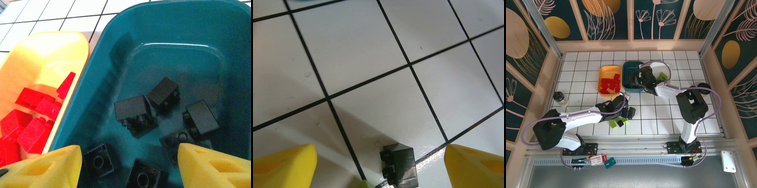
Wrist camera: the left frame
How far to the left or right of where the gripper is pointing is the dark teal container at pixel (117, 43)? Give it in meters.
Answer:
Left by 0.013 m.
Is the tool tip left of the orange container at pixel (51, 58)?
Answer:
No.
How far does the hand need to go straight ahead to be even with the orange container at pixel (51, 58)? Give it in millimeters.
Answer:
About 220 mm.
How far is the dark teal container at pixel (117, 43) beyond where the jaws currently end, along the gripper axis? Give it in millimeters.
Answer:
About 157 mm.
